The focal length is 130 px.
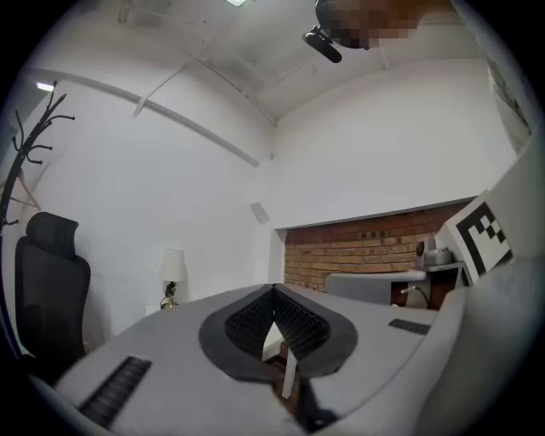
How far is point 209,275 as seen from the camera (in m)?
0.883

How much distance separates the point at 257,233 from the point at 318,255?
633 mm

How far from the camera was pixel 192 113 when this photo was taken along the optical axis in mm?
879

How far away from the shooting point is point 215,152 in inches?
43.49

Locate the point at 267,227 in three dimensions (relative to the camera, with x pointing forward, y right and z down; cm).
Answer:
(127.9, -6.2, 9.6)

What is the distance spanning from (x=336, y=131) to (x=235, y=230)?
1.369 meters

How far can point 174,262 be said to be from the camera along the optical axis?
60.7cm

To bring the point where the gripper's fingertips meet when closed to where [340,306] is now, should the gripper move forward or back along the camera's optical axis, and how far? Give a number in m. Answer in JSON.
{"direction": "back", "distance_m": 0.051}

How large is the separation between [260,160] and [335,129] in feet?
2.940

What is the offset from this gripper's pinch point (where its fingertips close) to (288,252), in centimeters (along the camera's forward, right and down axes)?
(117.5, 13.8, 29.8)

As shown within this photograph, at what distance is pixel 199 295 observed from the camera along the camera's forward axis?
787 millimetres

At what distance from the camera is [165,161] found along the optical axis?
2.485 ft

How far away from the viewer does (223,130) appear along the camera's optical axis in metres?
1.124

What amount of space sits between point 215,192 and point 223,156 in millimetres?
412

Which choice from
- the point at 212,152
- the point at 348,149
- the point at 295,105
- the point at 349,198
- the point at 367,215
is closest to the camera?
the point at 367,215

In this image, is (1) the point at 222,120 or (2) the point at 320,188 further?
(1) the point at 222,120

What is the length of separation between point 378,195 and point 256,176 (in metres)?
1.153

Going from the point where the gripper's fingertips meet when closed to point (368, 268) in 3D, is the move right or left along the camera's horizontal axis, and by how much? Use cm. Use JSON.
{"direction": "right", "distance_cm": 66.5}

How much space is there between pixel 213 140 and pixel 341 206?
4.342 ft

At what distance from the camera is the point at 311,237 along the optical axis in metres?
1.154

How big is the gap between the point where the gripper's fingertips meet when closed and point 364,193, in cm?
94.6

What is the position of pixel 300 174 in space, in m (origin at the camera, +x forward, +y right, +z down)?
(1.222, 0.259, -0.430)

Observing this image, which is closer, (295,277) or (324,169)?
(324,169)

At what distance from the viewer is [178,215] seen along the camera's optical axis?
0.799 m

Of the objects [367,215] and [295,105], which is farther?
[295,105]

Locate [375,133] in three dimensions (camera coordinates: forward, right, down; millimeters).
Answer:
(787, 842, -711)

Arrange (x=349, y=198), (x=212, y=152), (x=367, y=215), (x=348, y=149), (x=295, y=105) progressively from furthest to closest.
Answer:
(x=295, y=105) > (x=212, y=152) > (x=348, y=149) > (x=349, y=198) > (x=367, y=215)
